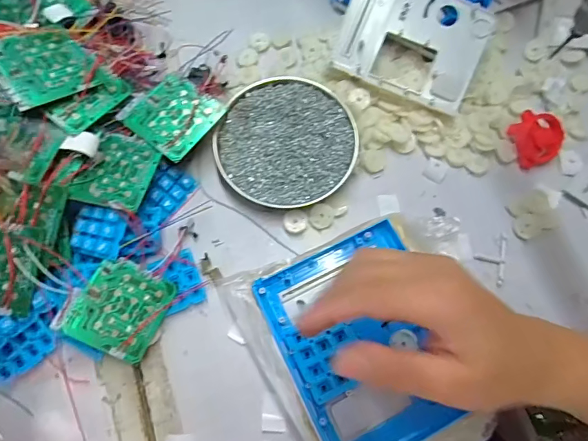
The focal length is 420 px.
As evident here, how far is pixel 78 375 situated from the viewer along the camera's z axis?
0.364 meters

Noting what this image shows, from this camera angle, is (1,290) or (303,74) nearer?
(1,290)

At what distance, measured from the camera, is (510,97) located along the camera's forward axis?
44.0cm

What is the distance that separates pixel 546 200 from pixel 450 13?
211 millimetres

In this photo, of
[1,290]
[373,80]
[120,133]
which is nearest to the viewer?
[1,290]

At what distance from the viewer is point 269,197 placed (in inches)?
16.08

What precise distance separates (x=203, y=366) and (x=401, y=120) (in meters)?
0.305

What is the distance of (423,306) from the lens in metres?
0.211

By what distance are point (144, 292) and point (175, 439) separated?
12.5cm

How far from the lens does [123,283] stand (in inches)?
14.43

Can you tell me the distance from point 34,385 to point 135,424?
91mm

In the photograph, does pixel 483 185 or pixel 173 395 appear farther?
pixel 483 185

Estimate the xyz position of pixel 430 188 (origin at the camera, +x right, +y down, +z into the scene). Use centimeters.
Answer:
(13.7, -3.3, 42.5)

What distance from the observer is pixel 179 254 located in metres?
0.390

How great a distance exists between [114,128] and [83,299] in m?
0.155

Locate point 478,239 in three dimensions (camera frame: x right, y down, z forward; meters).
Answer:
(0.179, 0.018, 0.410)

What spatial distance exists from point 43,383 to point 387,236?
1.034 feet

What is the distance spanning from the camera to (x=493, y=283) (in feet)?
1.311

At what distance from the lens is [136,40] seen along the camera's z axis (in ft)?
1.410

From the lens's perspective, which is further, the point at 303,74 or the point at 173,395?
the point at 303,74

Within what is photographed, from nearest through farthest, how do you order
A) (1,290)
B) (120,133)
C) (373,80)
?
(1,290), (120,133), (373,80)

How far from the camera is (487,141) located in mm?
429

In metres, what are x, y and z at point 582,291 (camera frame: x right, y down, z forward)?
(0.270, 0.066, 0.395)
